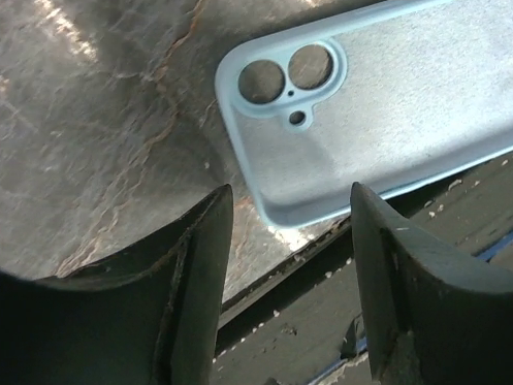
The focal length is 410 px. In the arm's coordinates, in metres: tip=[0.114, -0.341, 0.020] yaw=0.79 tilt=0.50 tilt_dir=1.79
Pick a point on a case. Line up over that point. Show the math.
Case: pixel (414, 92)
Spot straight below the gripper: (282, 178)
Error right in the image ≈ 0.053 m
Error up in the image ≈ 0.030 m
Image right, in the arm's axes = (cos(yaw), sin(yaw)) = (cos(0.79), sin(0.79)) = (0.704, 0.710)
Image up, in the arm's axes = (-sin(yaw), cos(yaw)) = (-0.710, 0.704)
Move = error right × image right + error up × image up = 0.053 × (0.704, 0.710) + 0.030 × (-0.710, 0.704) = (0.016, 0.059) m
Target = tip + move = (0.114, -0.341) + (0.016, 0.059) = (0.130, -0.282) m
Length of the move = √(0.016² + 0.059²) = 0.061 m
Already lined up (within 0.02 m)? 0.061 ≥ 0.02, so no
